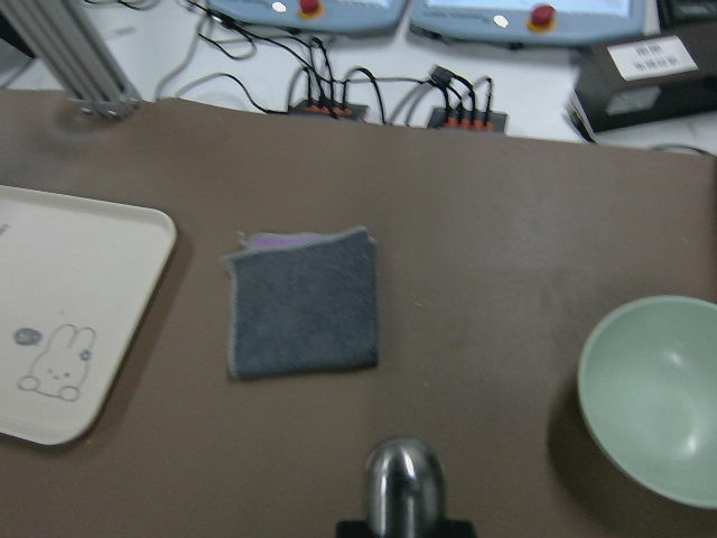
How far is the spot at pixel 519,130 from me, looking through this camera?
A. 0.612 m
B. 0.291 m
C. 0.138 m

A

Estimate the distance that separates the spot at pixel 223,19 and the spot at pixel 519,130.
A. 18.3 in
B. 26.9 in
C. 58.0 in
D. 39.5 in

A

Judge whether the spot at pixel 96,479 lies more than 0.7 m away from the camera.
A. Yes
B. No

B

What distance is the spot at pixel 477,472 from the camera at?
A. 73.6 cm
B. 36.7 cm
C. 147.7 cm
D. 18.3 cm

B

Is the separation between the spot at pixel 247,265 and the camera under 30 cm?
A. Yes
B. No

B

